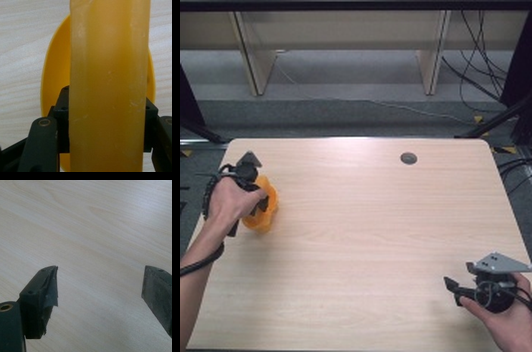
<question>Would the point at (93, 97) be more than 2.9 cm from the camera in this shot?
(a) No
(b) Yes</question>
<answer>b</answer>
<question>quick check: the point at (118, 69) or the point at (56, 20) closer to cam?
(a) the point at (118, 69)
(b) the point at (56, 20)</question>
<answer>a</answer>
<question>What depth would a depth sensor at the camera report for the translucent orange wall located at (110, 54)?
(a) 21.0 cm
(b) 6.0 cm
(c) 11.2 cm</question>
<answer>b</answer>
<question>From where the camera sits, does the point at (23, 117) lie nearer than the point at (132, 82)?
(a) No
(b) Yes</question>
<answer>a</answer>
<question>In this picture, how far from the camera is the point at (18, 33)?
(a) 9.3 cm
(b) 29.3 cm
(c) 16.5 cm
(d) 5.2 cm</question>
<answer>c</answer>
